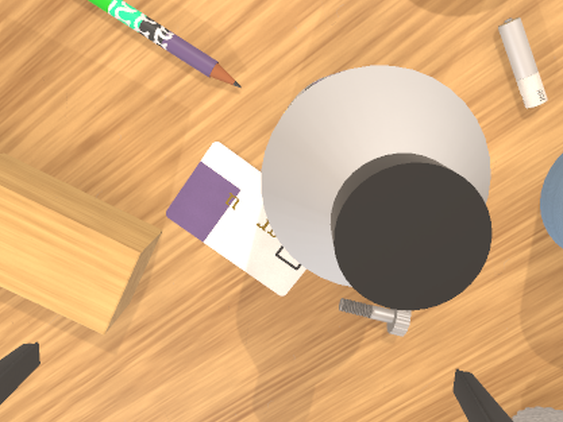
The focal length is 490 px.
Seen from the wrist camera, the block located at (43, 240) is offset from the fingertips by 11.5cm left.
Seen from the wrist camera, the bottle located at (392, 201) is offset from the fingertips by 3.1cm right.
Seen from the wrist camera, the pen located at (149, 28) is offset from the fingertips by 6.3cm left.
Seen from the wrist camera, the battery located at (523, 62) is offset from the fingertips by 12.4cm right.
